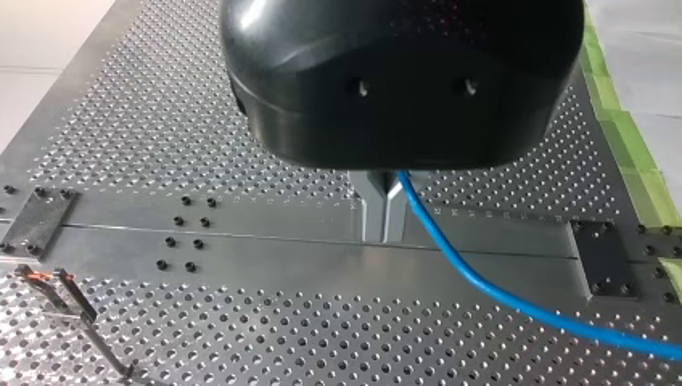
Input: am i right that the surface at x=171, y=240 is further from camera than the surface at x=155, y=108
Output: No
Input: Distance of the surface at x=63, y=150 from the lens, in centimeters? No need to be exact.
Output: Roughly 63 cm
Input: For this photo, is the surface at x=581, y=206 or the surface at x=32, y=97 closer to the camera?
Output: The surface at x=581, y=206
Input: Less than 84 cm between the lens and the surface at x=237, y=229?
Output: Yes
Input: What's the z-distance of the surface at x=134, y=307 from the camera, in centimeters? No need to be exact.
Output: Roughly 49 cm
